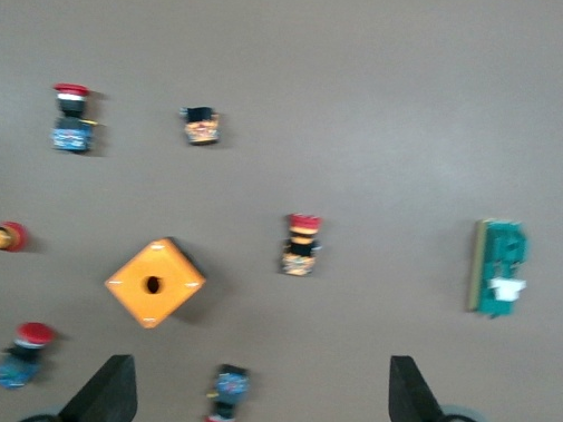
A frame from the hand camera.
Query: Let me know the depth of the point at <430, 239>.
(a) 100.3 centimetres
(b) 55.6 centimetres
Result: b
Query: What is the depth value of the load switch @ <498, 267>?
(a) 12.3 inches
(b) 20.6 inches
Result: b
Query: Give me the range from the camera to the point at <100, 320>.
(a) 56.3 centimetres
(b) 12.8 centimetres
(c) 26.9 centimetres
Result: a
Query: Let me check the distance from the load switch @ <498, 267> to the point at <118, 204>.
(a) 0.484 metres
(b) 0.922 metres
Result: a
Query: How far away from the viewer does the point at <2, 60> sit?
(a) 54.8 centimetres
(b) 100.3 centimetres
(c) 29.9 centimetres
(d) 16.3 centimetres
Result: a
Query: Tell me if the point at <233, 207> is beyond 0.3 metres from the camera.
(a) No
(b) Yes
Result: b
